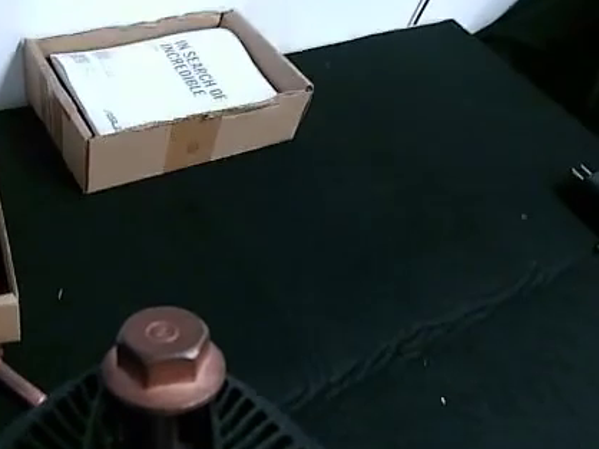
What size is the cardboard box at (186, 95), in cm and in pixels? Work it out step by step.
True span ≈ 19.7 cm
Opposite edges: (41, 119), (303, 76)
Span in pixels = sqrt((303 - 41)^2 + (119 - 76)^2) = 266 px
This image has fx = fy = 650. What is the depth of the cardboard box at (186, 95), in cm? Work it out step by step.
Depth = focal length * true span / span in pixels = 650 * 19.7 / 266 = 48.1 cm
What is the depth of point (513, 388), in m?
0.412
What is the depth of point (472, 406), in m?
0.398
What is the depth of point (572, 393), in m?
0.418
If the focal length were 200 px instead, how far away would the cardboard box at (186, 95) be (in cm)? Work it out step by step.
Depth = focal length * true span / span in pixels = 200 * 19.7 / 266 = 14.8 cm
